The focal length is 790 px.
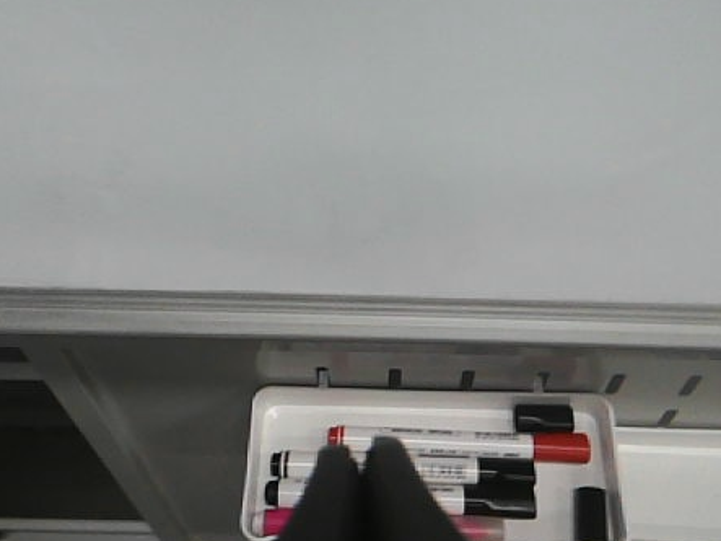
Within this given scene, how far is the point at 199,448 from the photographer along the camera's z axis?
0.499 meters

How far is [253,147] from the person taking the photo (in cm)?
28.8

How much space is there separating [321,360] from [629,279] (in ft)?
0.559

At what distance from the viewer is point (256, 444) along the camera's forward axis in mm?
421

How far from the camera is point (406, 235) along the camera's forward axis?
0.983 ft

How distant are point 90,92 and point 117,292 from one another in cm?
7.7

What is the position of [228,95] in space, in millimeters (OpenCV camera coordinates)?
(-46, -61, 281)

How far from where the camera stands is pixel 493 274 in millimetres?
305

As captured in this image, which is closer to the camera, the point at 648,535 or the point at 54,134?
the point at 54,134

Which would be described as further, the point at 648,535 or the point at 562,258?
the point at 648,535

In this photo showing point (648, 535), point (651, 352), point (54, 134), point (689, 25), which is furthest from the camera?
point (648, 535)

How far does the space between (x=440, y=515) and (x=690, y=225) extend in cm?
23.8

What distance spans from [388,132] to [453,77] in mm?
29

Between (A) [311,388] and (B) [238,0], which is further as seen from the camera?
(A) [311,388]

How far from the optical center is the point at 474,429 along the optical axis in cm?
43.4

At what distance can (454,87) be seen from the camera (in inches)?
10.90

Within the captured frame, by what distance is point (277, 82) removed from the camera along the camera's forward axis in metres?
0.278

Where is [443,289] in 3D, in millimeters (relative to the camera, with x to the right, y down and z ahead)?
(32, 7, 308)

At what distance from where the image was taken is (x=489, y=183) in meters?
0.290

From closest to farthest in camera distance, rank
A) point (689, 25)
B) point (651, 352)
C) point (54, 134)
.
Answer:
point (689, 25) < point (54, 134) < point (651, 352)

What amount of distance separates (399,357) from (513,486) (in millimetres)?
90

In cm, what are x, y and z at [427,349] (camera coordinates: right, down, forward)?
(2.8, 3.3, 32.9)

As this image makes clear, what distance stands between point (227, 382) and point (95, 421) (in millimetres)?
85
